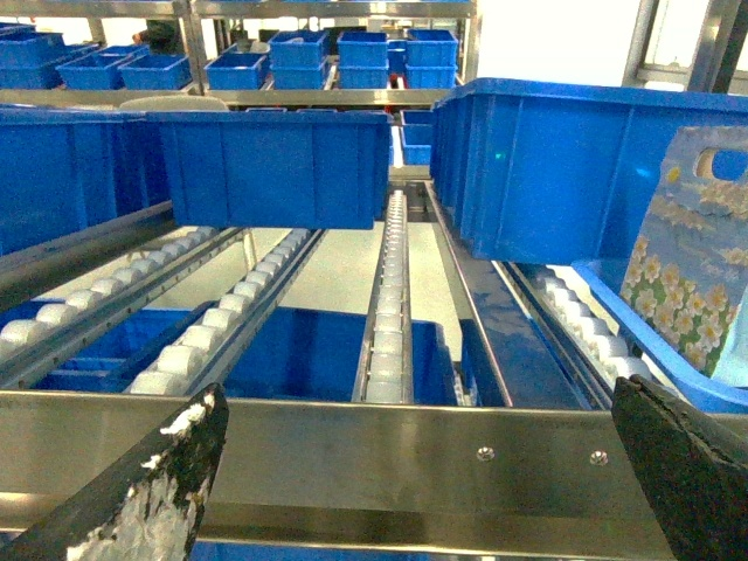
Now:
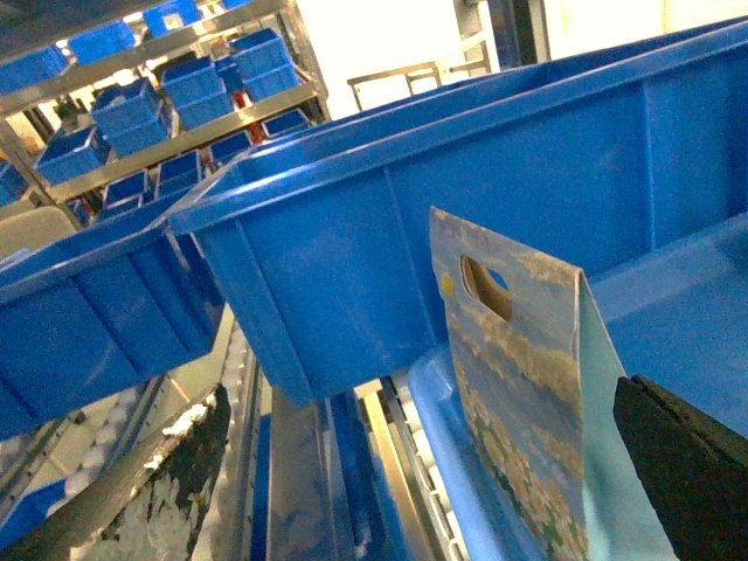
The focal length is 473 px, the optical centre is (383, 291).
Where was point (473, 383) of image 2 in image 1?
[655, 250]
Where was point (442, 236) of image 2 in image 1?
[685, 142]
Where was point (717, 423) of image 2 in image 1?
on the gripper
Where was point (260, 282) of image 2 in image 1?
[510, 152]
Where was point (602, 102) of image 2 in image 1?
out of view
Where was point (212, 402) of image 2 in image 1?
on the gripper
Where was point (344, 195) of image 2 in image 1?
[594, 119]
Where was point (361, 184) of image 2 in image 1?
[609, 116]
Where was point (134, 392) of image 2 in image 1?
[302, 233]
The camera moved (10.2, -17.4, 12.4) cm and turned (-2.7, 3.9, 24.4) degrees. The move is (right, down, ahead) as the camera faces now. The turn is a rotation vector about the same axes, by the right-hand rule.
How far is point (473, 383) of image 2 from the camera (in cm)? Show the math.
Same point in image 1: (655, 250)
Lens distortion: small
Corrected for the turn = (655, 250) rotated by (2.7, -3.9, -24.4) degrees = (573, 130)
Shift in y = 130 - 383 = -253 px
Pixels from centre = 130 - 291 = -161 px
Depth = (focal length * move down - pixels from centre * move ahead) / shift = (473 * (-17.4) - (-161) * 12.4) / (-253) = (-8230.2 - (-1996.4)) / (-253) = -6233.8 / (-253) = 24.6 cm
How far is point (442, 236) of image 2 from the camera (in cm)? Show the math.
Same point in image 1: (685, 142)
Lens distortion: small
Corrected for the turn = (685, 142) rotated by (2.7, -3.9, -24.4) degrees = (558, 19)
Shift in y = 19 - 236 = -217 px
Pixels from centre = 19 - 291 = -272 px
Depth = (focal length * move down - pixels from centre * move ahead) / shift = (473 * (-17.4) - (-272) * 12.4) / (-217) = (-8230.2 - (-3372.8)) / (-217) = -4857.4 / (-217) = 22.4 cm
